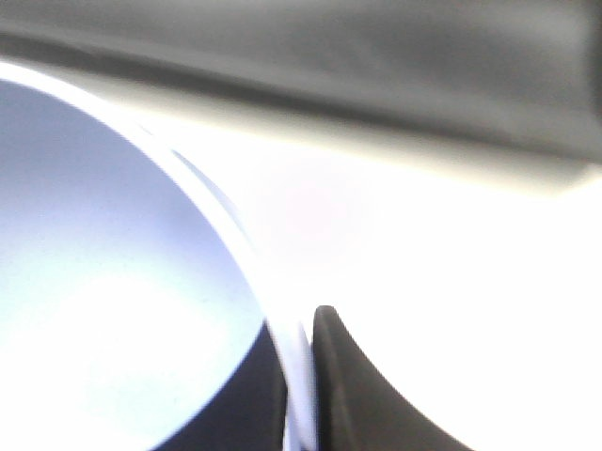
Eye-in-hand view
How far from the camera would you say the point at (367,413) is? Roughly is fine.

about 70 millimeters

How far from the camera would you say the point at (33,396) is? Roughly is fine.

about 160 millimeters

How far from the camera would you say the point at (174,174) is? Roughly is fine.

about 116 millimeters

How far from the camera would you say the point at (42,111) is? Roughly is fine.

about 117 millimeters

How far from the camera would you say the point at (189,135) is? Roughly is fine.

about 355 millimeters

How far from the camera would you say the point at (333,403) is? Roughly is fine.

about 74 millimeters

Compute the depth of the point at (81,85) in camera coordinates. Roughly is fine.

about 355 millimeters

